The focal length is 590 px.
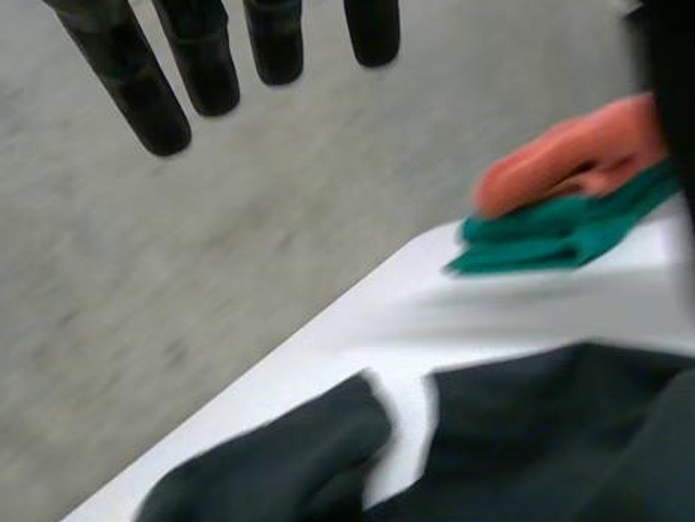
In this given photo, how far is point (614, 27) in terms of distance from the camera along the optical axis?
1471 mm

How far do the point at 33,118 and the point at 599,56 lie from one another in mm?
1255

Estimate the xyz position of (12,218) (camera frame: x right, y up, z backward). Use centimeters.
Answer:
(-33.7, 4.3, -61.9)

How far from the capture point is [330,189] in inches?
34.00

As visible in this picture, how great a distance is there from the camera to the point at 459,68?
107.6cm

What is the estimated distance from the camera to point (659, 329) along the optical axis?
36.4 centimetres

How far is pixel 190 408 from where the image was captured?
69.7cm

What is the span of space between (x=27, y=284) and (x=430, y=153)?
2.083 feet

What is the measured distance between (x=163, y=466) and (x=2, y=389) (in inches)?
6.79

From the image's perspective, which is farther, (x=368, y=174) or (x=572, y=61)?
(x=572, y=61)

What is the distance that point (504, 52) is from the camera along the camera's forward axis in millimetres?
1169

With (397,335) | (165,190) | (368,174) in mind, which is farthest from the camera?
(368,174)

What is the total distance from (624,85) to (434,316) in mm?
1198

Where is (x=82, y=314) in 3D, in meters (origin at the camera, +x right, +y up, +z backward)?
(-0.281, -0.057, -0.644)

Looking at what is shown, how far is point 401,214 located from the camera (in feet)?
3.093

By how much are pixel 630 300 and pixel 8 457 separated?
22.96 inches

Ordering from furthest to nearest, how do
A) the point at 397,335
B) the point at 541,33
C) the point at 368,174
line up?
the point at 541,33 → the point at 368,174 → the point at 397,335

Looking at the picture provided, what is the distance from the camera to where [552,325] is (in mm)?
440

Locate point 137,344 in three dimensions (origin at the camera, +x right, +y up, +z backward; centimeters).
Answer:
(-23.3, -9.4, -67.4)

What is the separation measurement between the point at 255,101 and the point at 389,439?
54.5cm

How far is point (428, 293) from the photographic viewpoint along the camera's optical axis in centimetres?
65.8

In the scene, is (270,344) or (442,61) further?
(442,61)
